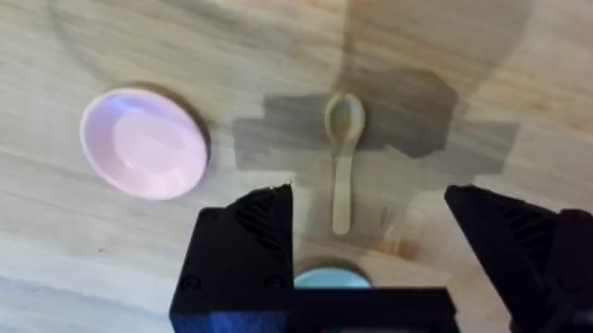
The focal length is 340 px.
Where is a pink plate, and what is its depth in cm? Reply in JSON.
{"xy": [143, 141], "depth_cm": 22.2}
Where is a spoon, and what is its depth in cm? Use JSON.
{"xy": [345, 117], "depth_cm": 21.5}
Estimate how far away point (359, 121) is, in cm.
21.6
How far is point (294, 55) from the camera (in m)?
0.196
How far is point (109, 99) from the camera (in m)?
0.202
